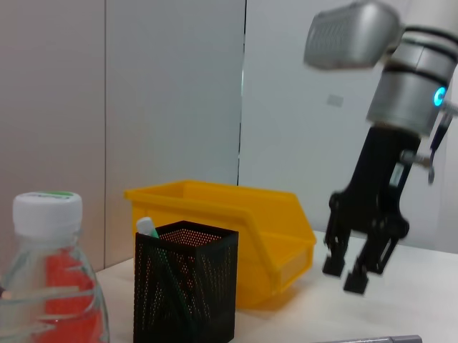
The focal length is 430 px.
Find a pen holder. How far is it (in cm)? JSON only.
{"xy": [187, 268], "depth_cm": 37.2}
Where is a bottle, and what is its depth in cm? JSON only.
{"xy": [53, 304], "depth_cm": 20.8}
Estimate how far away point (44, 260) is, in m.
0.207
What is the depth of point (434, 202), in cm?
79.2
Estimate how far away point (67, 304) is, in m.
0.211
